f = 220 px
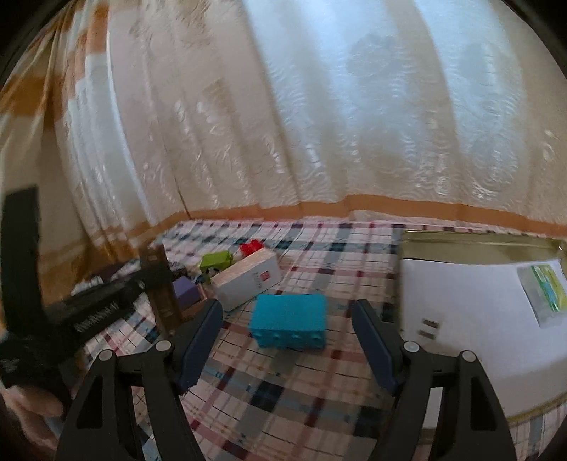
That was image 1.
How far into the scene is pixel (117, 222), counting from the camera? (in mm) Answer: 681 mm
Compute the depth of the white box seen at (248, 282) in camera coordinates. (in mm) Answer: 235 mm
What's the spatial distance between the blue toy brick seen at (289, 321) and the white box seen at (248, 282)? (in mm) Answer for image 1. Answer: 80 mm
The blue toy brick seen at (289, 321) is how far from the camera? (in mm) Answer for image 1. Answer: 172 mm
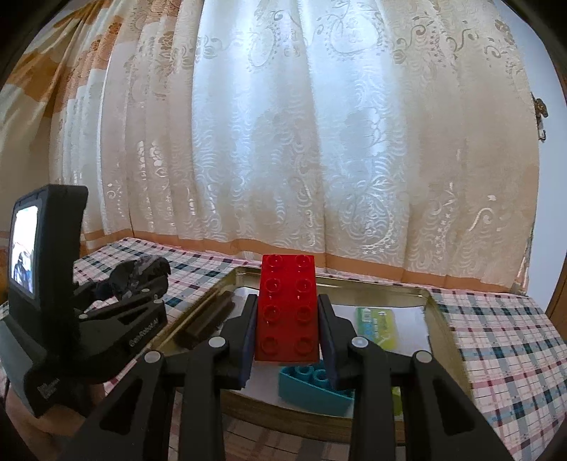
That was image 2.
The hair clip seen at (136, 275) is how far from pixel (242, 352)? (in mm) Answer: 162 mm
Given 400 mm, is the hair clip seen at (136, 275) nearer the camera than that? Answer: yes
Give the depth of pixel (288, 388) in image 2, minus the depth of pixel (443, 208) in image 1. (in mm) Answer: -125 mm
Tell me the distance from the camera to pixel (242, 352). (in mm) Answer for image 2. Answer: 73 mm
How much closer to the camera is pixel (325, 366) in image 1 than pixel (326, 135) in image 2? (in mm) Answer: 180 mm
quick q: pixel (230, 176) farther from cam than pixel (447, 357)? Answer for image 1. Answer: yes
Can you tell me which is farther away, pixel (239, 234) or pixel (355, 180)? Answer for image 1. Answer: pixel (239, 234)
